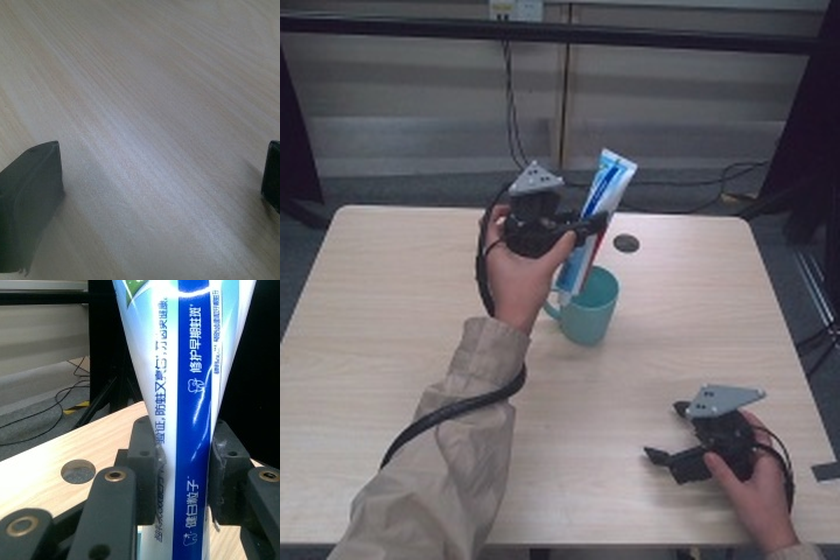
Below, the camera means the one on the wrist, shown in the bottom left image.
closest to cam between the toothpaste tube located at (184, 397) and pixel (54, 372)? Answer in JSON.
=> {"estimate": "toothpaste tube located at (184, 397)"}
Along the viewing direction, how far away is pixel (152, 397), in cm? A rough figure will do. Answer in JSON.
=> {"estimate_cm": 9}
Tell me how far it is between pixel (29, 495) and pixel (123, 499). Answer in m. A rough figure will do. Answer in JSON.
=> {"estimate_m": 0.31}
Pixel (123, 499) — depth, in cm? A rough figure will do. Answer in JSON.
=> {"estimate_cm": 6}
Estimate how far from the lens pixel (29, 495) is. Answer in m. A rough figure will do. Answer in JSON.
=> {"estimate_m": 0.33}
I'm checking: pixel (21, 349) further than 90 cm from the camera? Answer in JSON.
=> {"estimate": true}
